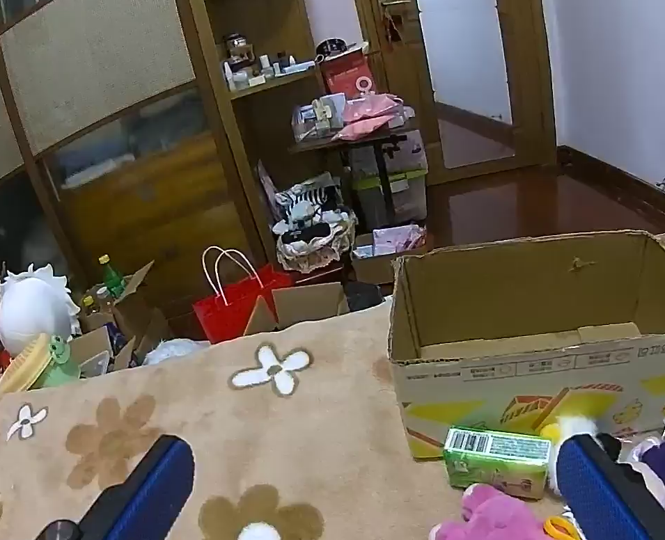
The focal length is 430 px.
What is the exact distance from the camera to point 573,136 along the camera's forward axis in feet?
6.191

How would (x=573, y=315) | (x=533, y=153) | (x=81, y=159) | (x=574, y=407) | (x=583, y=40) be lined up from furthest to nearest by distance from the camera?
(x=533, y=153) > (x=583, y=40) > (x=81, y=159) > (x=573, y=315) > (x=574, y=407)

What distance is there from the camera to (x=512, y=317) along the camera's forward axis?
1.286 ft

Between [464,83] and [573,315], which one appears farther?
[464,83]

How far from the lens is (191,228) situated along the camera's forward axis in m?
1.444

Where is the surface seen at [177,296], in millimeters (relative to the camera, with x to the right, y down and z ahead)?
(-582, 90, 1543)

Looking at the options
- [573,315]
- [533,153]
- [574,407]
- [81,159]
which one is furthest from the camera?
[533,153]

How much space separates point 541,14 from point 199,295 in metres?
2.021

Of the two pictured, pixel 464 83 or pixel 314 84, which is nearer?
pixel 314 84

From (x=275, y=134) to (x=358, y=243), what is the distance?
19.80 inches

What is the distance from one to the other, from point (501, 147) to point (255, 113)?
1284 mm

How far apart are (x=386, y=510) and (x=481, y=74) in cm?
204.4

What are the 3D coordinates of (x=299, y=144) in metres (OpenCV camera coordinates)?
(-0.107, -0.387, 1.284)

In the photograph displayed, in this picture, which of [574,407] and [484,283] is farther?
[484,283]

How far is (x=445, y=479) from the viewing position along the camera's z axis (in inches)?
11.70

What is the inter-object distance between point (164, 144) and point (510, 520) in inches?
56.10

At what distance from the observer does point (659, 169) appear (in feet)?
4.361

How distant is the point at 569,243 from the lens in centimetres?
34.4

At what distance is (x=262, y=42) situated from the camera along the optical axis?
53.17 inches

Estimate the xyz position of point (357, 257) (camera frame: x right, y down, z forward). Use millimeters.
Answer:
(77, -38, 1329)

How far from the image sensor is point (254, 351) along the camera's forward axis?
51.0 cm

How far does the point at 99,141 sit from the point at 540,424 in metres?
1.511

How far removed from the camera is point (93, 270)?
1453 mm
